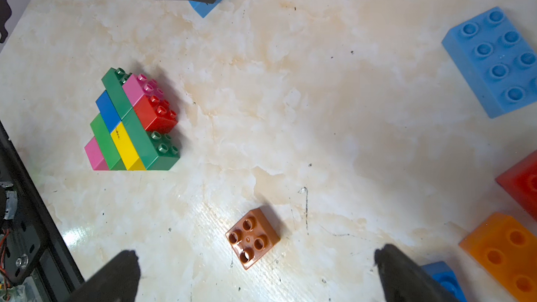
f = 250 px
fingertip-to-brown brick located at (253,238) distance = 11.7 cm
